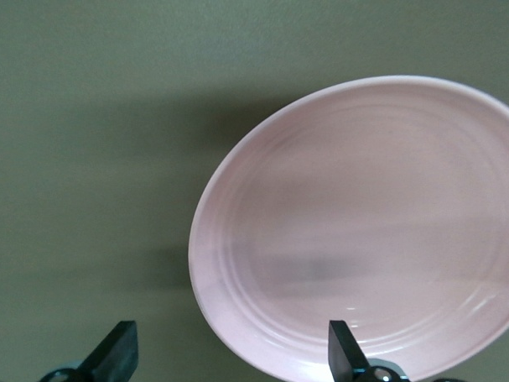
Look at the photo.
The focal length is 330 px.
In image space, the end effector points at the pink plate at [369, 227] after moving up.
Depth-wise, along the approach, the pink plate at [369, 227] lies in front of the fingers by 1.2 inches.
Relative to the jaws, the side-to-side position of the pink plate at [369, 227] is 3.1 inches right.
